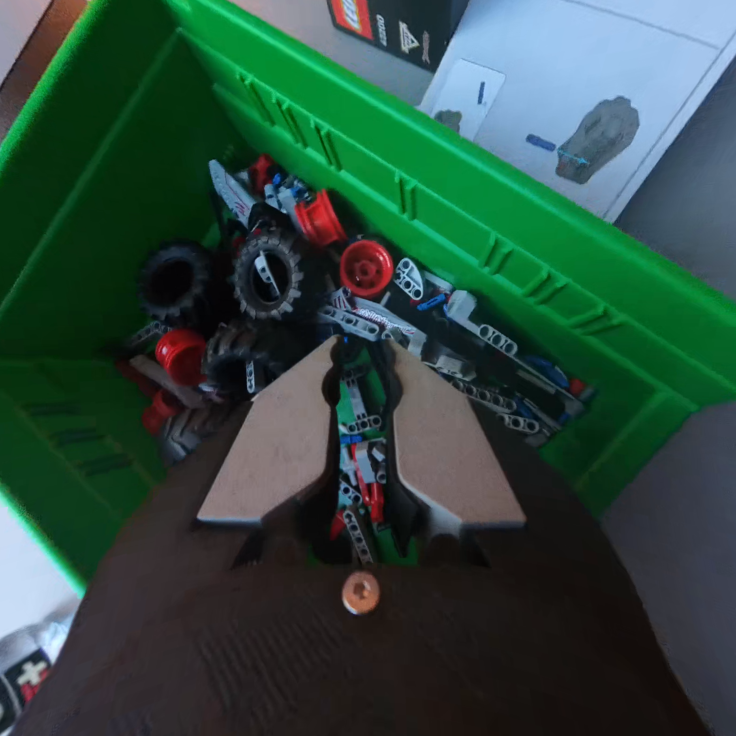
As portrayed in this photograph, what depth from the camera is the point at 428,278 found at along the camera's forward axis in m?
0.185

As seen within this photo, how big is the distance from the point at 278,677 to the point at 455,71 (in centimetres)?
26.0

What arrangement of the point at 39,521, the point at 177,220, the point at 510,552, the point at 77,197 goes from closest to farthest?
1. the point at 510,552
2. the point at 39,521
3. the point at 77,197
4. the point at 177,220

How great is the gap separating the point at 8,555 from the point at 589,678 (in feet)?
1.329

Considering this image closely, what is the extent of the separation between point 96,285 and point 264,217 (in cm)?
11.3

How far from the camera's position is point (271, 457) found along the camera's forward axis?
0.252 ft

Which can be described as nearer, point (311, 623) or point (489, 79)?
point (311, 623)

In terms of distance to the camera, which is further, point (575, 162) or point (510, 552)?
point (575, 162)

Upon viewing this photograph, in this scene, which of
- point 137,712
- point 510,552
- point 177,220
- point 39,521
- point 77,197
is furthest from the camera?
point 177,220

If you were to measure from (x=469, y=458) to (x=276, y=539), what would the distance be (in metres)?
0.047

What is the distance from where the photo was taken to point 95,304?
0.657ft

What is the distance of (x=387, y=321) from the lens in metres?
0.188

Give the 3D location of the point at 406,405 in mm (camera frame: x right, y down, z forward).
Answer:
(11, 11, 94)

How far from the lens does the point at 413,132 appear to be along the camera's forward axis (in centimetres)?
10.5

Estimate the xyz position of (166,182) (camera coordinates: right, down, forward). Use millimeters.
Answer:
(-119, -110, 187)

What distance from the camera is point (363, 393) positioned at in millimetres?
202

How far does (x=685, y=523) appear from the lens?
0.174 m

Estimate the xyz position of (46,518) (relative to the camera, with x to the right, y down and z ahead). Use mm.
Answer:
(-133, 62, 130)

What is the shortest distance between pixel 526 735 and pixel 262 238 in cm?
19.6

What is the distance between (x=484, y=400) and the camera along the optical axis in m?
0.177

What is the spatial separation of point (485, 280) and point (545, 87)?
0.382 ft

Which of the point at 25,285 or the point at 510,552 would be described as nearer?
the point at 510,552

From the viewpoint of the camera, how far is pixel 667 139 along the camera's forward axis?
160mm
